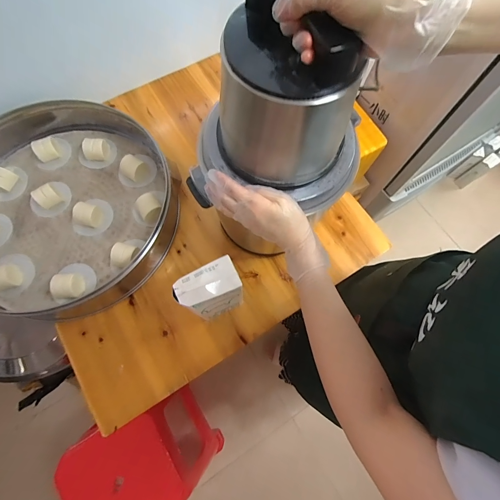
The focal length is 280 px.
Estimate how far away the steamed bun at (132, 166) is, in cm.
70.1
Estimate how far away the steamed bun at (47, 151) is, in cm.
70.0
